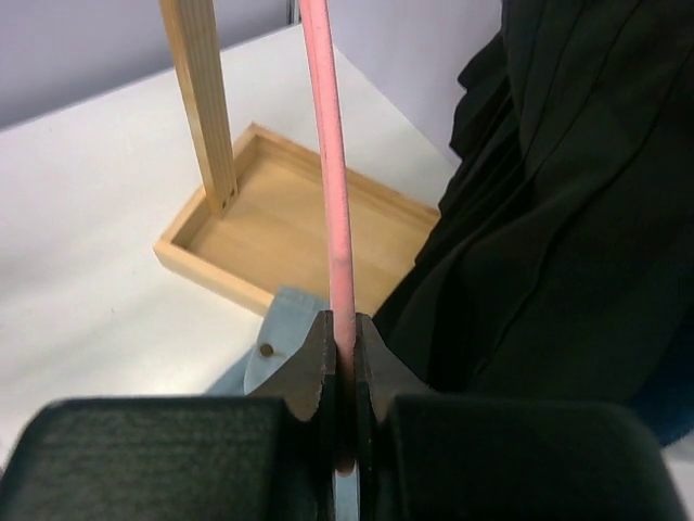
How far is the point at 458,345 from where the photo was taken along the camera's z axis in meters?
0.24

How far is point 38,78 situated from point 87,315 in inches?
14.79

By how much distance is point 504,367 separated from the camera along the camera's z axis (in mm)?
184

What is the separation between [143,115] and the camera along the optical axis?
2.161 feet

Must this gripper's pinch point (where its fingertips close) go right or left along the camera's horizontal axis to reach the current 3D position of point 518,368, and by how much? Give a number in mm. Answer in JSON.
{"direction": "right", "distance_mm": 73}

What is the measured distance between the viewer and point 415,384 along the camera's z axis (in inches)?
3.30

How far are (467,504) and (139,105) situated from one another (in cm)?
77.1

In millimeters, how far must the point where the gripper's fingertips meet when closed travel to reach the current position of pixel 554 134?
122

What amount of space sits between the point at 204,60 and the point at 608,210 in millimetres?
371

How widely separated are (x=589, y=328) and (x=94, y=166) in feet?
2.18

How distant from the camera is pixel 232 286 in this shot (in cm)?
50.9

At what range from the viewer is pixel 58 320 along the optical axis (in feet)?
1.67

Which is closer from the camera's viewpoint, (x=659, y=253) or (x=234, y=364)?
(x=659, y=253)

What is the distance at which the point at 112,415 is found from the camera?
34 mm

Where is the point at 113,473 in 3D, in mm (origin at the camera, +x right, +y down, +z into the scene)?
(-18, 15, 31)

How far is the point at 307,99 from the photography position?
73.0cm

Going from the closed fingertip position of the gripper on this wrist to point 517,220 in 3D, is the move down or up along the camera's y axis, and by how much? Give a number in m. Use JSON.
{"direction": "up", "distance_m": 0.038}

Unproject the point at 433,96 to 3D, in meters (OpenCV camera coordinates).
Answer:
(0.130, -0.268, 0.670)

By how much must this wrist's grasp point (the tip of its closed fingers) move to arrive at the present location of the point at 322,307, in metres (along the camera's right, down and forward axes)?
(-0.032, 0.031, 0.356)

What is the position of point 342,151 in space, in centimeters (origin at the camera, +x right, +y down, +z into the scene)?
(-0.3, -3.2, 12.1)

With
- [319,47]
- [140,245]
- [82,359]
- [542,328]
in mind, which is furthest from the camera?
[140,245]

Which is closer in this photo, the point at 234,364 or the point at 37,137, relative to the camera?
the point at 234,364

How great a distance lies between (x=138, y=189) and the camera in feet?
1.98

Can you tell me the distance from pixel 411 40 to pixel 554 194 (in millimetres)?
582

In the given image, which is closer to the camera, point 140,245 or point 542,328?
point 542,328

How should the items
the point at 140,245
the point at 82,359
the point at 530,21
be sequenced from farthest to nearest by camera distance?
the point at 140,245 → the point at 82,359 → the point at 530,21

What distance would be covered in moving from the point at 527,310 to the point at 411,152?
1.910 feet
